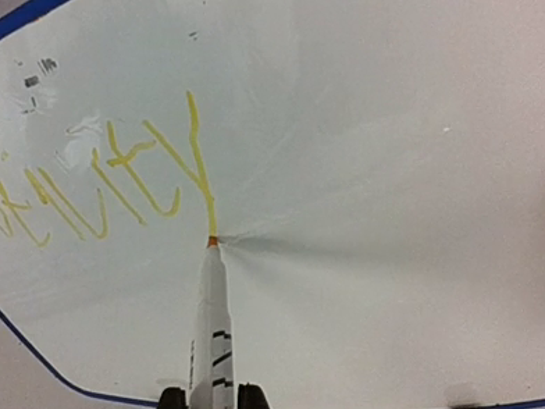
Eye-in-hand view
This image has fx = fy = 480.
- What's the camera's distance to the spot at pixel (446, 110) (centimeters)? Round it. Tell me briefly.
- 11 centimetres or so.
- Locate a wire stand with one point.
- The camera can't see the wire stand from here.
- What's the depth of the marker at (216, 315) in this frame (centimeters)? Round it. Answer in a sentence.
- I'd say 12 centimetres.
